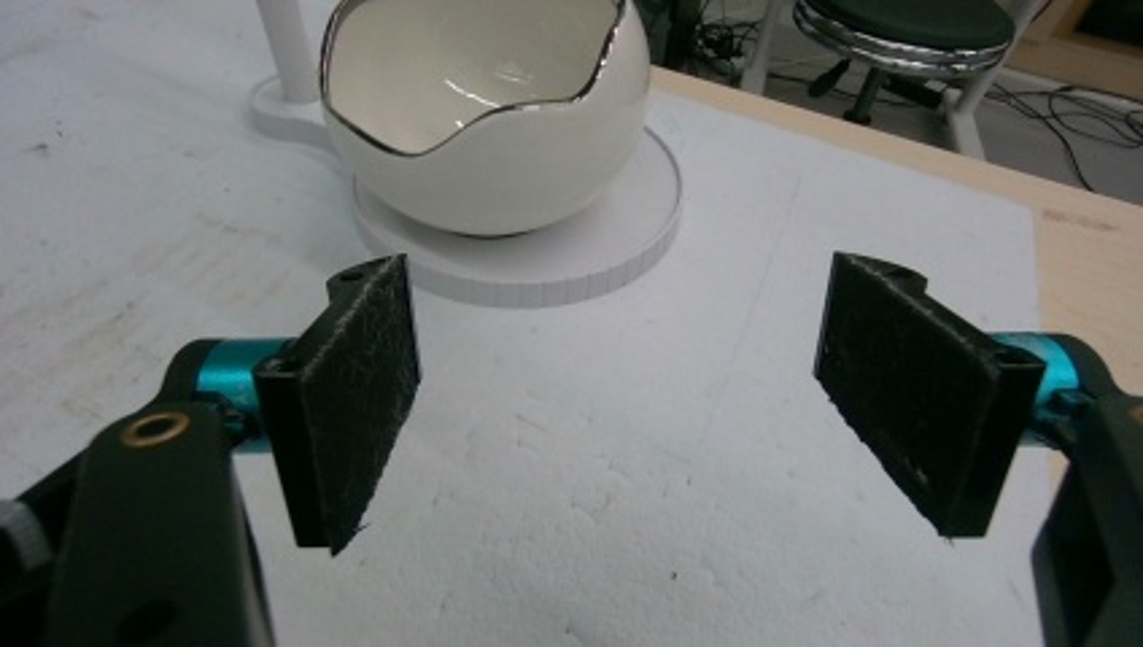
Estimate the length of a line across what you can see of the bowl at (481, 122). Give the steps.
Real size ~ 11.8 cm
Edge pixels: (327, 117), (642, 117)
Size in pixels = 642 - 327 = 315 px
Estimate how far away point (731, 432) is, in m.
0.220
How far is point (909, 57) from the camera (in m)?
0.840
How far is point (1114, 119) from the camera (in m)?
1.943
